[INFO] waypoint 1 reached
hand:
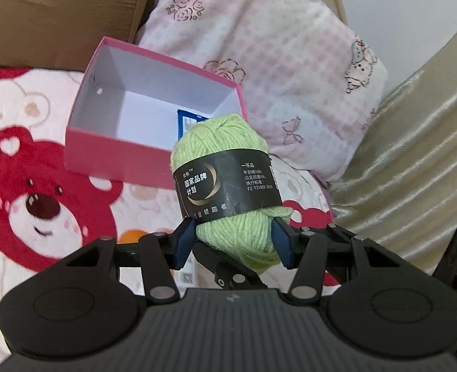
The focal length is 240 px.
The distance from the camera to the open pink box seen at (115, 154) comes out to 11.2in.
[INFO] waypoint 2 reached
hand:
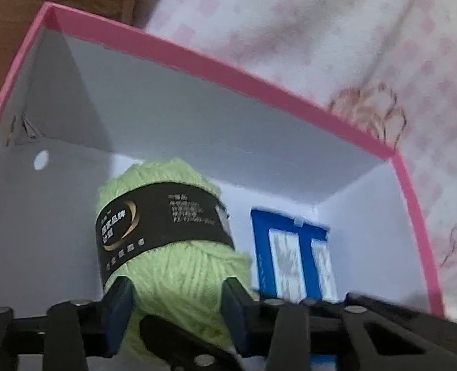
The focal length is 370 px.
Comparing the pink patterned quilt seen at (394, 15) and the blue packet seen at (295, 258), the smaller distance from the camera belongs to the pink patterned quilt.
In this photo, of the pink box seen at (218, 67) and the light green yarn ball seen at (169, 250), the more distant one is the pink box.
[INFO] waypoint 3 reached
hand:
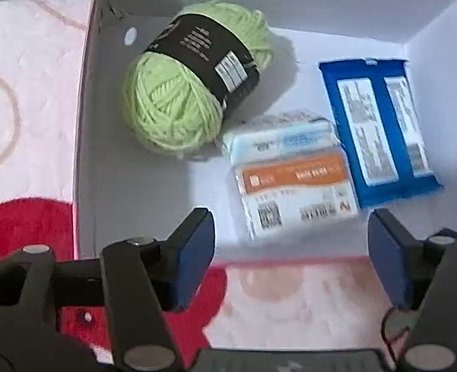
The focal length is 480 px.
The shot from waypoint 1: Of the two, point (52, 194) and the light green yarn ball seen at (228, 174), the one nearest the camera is the light green yarn ball seen at (228, 174).
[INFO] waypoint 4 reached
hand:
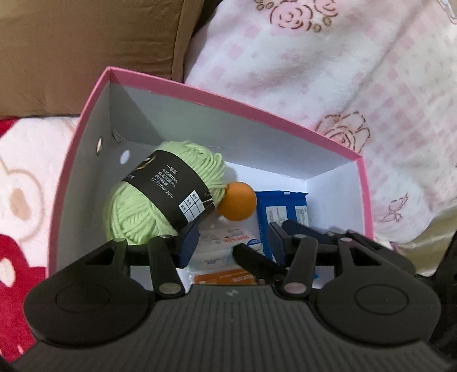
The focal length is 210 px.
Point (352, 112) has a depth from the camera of 8.3in.
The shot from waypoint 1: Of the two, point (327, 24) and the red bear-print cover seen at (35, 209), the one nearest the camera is the red bear-print cover seen at (35, 209).
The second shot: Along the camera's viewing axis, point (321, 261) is 11.9in out.
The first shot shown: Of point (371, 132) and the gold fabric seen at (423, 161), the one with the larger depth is point (371, 132).
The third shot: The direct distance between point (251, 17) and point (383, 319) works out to 9.8in.
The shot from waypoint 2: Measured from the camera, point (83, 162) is 9.6in away.
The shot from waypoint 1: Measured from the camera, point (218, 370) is 1.5in away.
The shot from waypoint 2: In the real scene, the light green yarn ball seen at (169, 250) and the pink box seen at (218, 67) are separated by 4.2in, point to point.
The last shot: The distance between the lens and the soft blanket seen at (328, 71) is 6.9in.
